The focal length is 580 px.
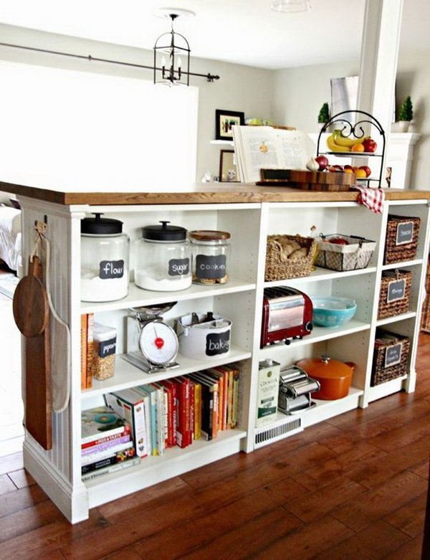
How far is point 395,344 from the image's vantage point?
3.17 meters

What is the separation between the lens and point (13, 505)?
2070mm

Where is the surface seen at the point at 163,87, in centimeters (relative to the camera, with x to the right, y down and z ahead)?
(-63, -234, 710)

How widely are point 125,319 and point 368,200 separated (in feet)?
4.07

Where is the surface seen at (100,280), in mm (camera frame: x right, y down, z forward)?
(-385, 0, 1965)

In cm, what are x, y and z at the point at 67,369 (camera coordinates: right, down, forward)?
(-49, 29, 192)

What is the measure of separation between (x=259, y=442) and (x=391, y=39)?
2240mm

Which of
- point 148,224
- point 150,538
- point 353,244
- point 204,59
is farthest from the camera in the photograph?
point 204,59

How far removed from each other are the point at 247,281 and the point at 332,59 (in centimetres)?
513

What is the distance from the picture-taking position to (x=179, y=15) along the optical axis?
484cm

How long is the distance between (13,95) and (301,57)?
127 inches

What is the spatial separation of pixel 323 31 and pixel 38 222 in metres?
4.25

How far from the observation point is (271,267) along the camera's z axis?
8.04 ft

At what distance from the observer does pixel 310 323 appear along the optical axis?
2682 mm

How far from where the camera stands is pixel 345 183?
2.67 metres

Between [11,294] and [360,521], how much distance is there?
4.04m

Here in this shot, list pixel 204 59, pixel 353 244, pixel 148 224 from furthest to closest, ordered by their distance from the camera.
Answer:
pixel 204 59 → pixel 353 244 → pixel 148 224

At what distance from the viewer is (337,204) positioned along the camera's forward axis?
2646 millimetres

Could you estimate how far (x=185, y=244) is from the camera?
2246 mm

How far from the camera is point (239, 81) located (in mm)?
7512

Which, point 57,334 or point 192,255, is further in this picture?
point 192,255

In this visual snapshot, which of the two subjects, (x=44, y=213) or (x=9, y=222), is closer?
(x=44, y=213)

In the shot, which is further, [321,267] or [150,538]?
[321,267]
